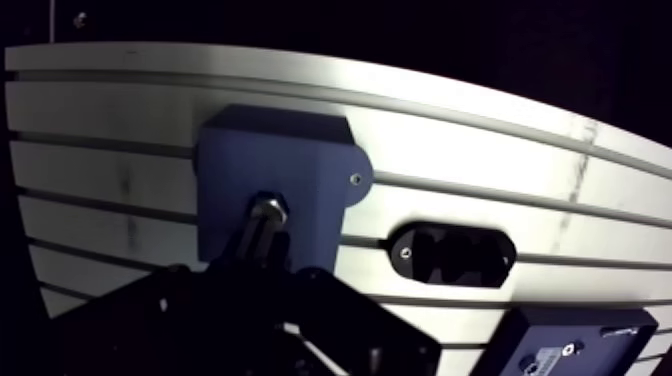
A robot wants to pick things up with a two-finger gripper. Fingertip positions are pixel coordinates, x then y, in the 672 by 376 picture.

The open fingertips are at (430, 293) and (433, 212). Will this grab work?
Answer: Yes

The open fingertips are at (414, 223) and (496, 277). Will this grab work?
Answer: Yes

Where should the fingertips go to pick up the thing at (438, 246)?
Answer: [[453, 207], [458, 294]]

